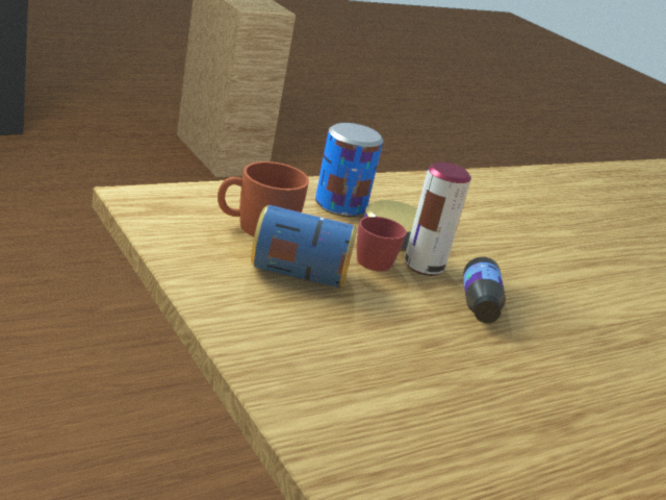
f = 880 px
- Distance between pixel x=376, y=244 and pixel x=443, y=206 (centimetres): 9.2
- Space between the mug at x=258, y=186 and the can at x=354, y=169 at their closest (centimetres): 6.6
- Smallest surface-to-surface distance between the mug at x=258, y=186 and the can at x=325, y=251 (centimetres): 2.1
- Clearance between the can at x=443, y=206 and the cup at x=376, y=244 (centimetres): 1.0
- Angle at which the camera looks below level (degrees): 27
